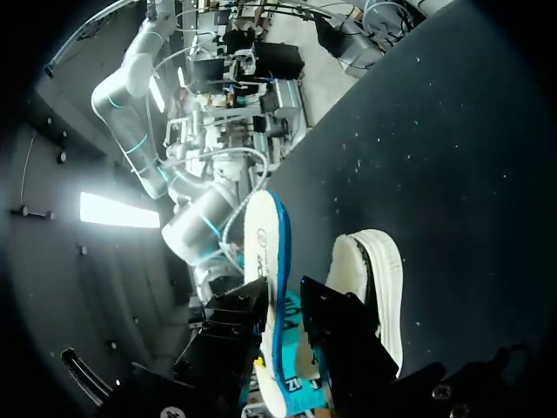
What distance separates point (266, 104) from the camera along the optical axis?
5.520 ft

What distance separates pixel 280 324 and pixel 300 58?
2330 millimetres

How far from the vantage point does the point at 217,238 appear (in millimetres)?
358

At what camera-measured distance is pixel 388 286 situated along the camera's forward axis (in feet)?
0.52

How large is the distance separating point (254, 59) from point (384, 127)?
6.493ft

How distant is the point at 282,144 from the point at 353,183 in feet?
7.57

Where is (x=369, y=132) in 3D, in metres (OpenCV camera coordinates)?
(0.099, -0.093, 0.181)

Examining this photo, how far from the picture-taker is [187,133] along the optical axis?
5.092ft

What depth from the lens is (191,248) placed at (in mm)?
329

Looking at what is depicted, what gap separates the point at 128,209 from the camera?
6.711 ft

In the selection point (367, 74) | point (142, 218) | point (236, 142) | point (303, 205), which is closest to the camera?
point (367, 74)

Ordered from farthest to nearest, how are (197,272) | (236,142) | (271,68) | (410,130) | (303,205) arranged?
1. (236,142)
2. (271,68)
3. (303,205)
4. (197,272)
5. (410,130)

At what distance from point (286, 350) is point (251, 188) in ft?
3.76

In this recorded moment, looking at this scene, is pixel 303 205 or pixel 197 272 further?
pixel 303 205

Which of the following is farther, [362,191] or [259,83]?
[259,83]

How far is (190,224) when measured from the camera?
0.33 m

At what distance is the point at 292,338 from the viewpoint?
0.31 metres

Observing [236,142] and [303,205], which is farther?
[236,142]

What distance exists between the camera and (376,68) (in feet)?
0.45

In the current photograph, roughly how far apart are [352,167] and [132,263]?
4038 millimetres

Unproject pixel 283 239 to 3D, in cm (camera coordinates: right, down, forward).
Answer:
(0.0, 1.3, 9.7)

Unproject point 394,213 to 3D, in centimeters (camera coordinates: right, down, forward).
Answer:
(11.7, 0.0, 16.9)

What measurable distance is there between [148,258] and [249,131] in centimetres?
365.6
